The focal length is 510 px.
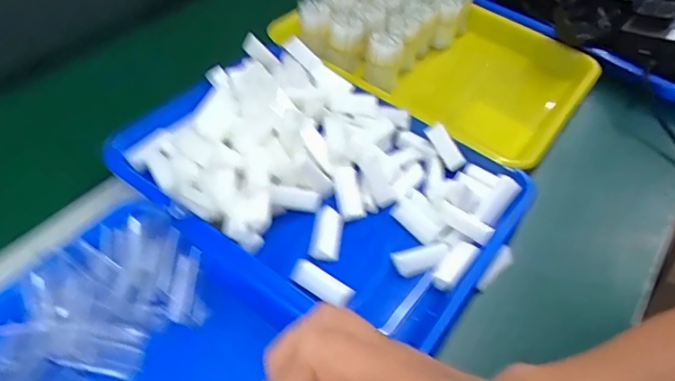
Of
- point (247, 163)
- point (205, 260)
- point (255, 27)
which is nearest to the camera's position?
point (205, 260)

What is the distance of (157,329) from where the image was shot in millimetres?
365

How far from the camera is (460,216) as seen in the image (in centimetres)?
43.6

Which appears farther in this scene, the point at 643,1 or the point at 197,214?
the point at 643,1

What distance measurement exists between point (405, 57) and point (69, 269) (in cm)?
39.1

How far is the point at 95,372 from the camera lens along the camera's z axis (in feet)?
1.128

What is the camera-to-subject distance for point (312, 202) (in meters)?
0.455

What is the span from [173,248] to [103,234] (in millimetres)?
52

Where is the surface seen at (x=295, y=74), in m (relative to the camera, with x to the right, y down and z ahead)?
(-0.044, -0.123, 0.538)

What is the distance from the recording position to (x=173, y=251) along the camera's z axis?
394 millimetres

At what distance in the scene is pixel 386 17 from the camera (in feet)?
1.810

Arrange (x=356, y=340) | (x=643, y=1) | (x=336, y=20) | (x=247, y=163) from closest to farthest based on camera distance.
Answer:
(x=356, y=340)
(x=247, y=163)
(x=336, y=20)
(x=643, y=1)

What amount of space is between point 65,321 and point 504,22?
1.905 ft

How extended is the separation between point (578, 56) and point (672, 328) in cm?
38.4

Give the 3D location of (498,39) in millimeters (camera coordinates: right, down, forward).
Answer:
(203, -190, 640)

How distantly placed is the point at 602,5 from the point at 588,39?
0.041 meters

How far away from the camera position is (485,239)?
431mm

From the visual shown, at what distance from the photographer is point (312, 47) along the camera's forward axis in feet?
1.839

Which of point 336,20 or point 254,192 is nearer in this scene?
point 254,192

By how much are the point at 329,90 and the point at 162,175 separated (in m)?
0.188

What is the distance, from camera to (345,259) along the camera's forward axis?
423mm

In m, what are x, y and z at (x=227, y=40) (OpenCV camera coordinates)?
(-0.313, -0.426, 1.448)

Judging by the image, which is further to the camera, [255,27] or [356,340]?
[255,27]
